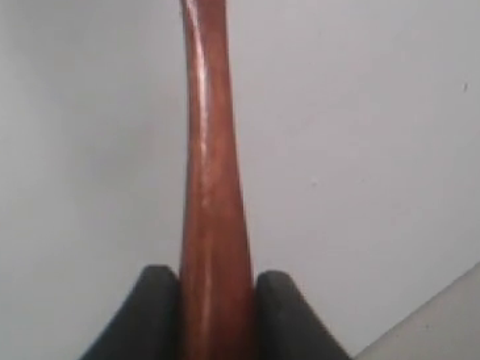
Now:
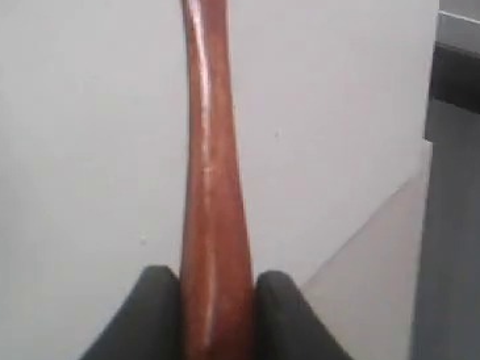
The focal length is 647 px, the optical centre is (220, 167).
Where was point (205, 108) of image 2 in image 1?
moved
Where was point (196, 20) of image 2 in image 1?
moved
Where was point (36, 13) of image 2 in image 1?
out of view
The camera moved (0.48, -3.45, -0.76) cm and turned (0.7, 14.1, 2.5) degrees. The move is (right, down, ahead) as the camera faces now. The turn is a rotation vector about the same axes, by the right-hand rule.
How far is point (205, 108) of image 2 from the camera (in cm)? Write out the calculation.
Match in image 1: it moved, so can't triangulate
Estimated depth ≈ 11.1 cm
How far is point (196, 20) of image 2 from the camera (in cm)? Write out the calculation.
Match in image 1: it moved, so can't triangulate
Estimated depth ≈ 11.4 cm
